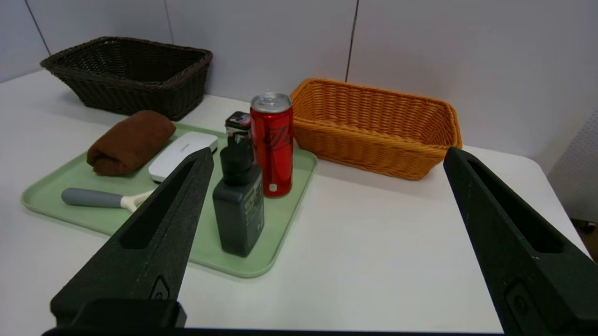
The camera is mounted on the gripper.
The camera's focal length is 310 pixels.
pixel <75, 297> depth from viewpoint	6.4 cm
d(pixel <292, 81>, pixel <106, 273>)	62.5 cm
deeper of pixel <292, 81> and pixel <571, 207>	pixel <571, 207>
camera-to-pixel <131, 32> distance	70.3 cm
